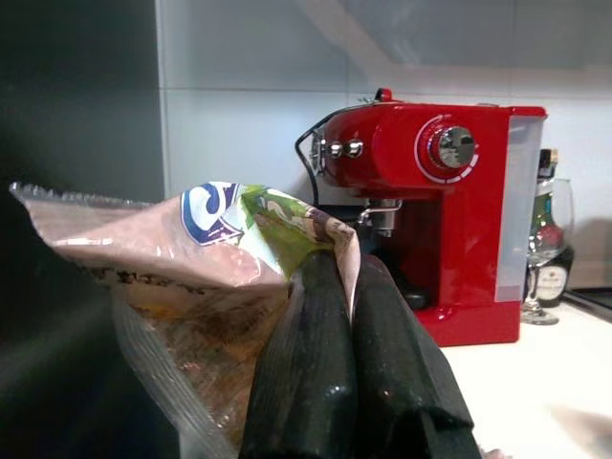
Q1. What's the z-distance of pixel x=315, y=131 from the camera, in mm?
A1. About 470 millimetres.

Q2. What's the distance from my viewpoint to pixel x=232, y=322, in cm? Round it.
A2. Roughly 11 centimetres from the viewpoint.

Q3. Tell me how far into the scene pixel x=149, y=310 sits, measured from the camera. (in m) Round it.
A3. Maybe 0.10 metres.

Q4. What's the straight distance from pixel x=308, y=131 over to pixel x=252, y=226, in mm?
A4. It's about 404 millimetres.

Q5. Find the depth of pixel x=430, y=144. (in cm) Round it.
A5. Roughly 39 centimetres.

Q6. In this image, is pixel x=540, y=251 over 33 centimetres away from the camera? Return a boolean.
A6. True

